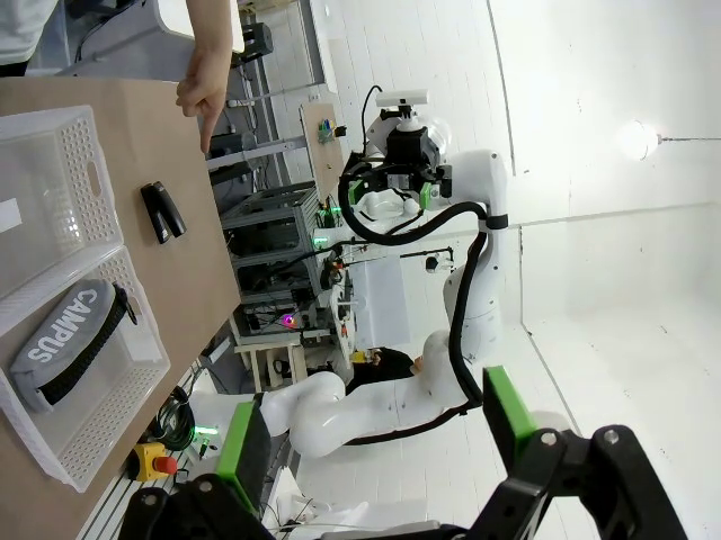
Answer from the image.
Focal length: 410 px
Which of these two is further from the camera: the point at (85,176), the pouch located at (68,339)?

The point at (85,176), it's more distant.

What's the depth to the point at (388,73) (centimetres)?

Somewhere near 349.5 cm.

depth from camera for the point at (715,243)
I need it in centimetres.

Its depth is about 371.0 cm.

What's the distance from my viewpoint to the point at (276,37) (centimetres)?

345.0 cm, roughly.

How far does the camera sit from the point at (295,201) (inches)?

It's 99.5 in away.

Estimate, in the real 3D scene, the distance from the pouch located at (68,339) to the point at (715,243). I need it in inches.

Around 228.8 in.

